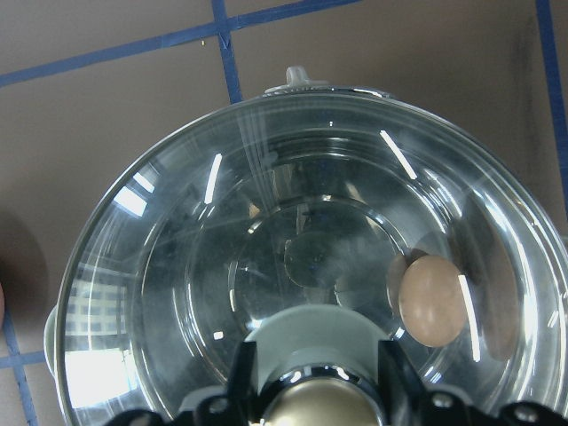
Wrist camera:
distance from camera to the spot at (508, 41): 12 inches
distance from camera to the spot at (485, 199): 8 inches
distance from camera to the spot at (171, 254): 10 inches
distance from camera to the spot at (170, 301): 10 inches
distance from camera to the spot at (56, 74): 13 inches
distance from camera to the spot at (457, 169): 8 inches
